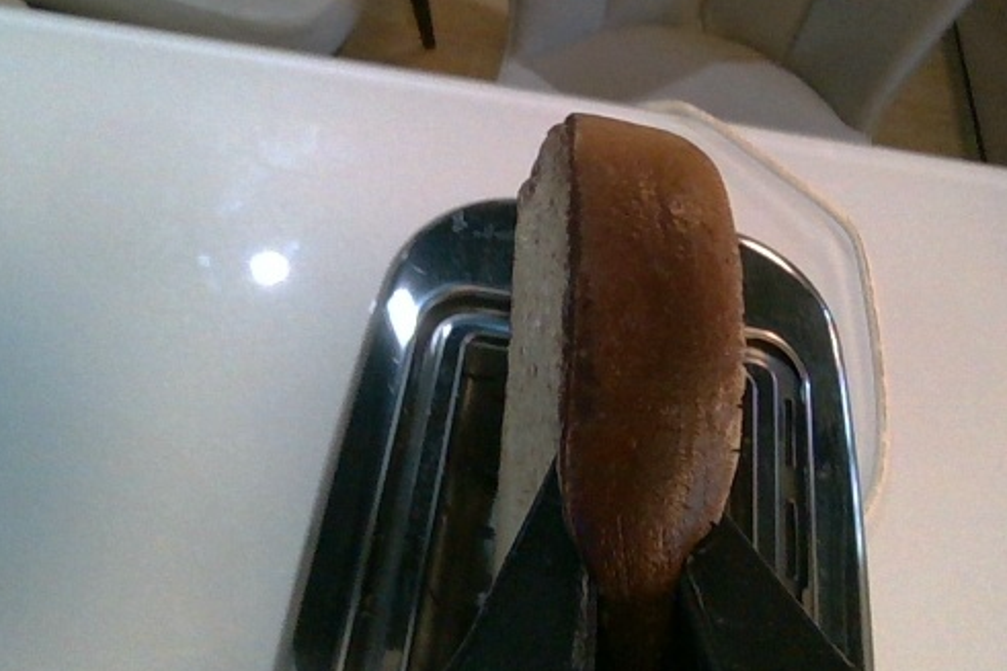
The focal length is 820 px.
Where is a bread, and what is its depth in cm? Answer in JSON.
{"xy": [624, 356], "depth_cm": 8.1}
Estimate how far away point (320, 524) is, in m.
0.223
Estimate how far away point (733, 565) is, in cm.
7.5
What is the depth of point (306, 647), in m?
0.206
